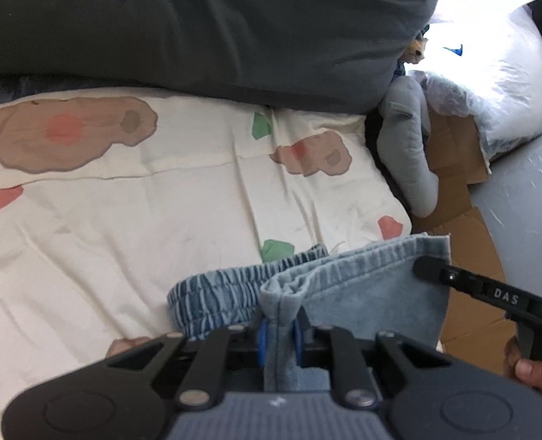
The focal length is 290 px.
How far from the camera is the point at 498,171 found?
53.5cm

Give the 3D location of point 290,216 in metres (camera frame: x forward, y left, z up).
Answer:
(0.328, -0.023, 0.004)

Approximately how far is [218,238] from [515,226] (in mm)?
717

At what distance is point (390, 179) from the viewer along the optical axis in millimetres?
503

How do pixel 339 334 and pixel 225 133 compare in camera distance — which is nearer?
pixel 339 334

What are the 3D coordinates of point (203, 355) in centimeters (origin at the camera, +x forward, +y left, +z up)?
(7.4, 2.0, -3.9)

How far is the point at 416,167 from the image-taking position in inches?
17.98

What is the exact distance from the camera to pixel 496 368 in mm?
456

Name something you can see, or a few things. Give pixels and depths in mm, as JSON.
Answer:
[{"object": "patterned bedsheet", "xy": [127, 215], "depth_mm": 210}]

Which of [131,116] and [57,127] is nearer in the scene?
[57,127]

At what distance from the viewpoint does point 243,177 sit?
31.1 centimetres

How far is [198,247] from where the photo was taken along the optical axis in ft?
0.780

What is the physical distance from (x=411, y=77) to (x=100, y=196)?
59.1 cm

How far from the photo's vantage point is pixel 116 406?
0.045 m

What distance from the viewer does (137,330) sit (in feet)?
0.567

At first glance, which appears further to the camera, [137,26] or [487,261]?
[487,261]

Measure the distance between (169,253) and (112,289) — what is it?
5.8 cm

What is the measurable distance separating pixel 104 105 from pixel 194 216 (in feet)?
0.511
